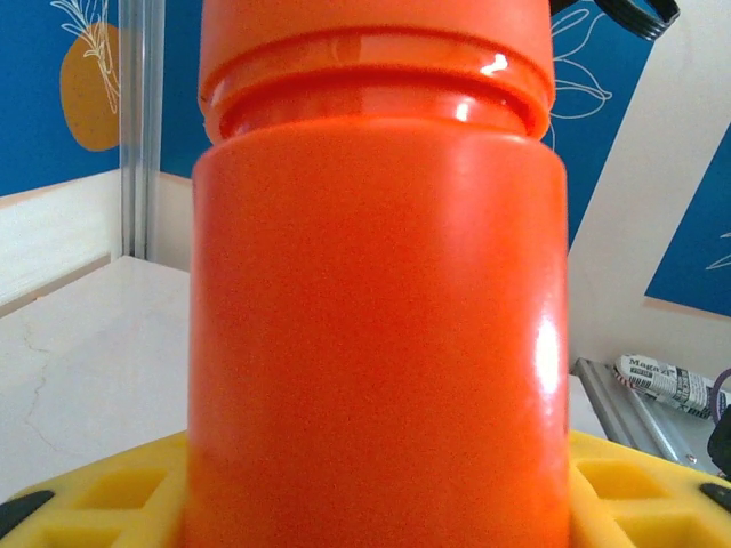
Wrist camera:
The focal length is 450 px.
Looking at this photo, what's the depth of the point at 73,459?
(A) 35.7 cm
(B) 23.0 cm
(A)
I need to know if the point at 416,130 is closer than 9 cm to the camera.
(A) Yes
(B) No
(A)
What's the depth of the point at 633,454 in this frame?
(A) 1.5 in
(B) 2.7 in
(B)
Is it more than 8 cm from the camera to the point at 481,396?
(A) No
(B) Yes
(A)
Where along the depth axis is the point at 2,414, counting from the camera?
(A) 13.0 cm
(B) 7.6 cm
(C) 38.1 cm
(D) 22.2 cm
(C)
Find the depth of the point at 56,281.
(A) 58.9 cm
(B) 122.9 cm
(A)
